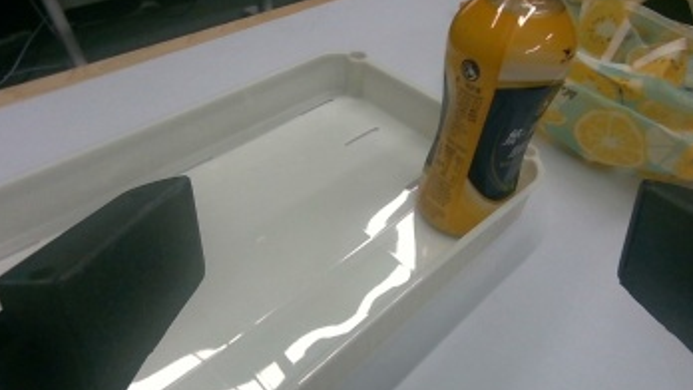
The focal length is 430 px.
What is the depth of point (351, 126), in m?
0.352
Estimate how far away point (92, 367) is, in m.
0.060
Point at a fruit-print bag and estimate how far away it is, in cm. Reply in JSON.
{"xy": [674, 108], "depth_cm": 26.5}
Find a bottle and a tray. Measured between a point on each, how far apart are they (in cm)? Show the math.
Bottle: at (512, 32), depth ≈ 18.4 cm
Tray: at (299, 152), depth ≈ 32.7 cm
Gap in the image plane ≈ 12.3 cm
Depth gap = 32.7 − 18.4 = 14.3 cm
Total distance = √(gap in the image plane² + depth gap²) = √(12.3² + 14.3²) = 18.9 cm
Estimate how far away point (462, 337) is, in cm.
23.1
